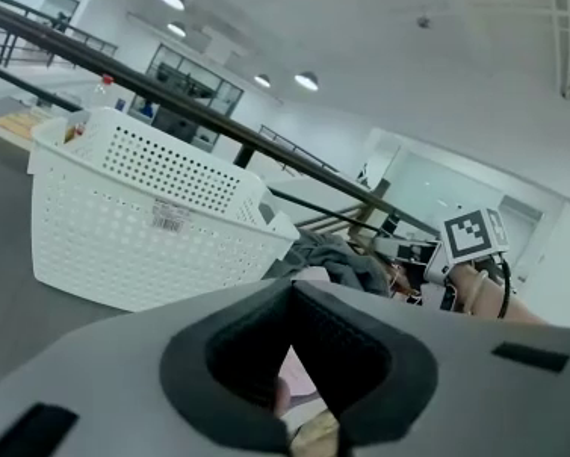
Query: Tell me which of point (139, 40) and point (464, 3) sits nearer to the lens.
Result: Point (464, 3).
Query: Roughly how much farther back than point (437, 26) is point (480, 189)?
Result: Approximately 1.84 metres.
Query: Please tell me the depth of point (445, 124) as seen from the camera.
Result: Approximately 2.98 metres.
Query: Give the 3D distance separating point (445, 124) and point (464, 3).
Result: Approximately 1.88 metres.
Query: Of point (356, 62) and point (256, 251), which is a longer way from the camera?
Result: Point (356, 62).
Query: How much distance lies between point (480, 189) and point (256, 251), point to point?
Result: Approximately 5.34 metres.
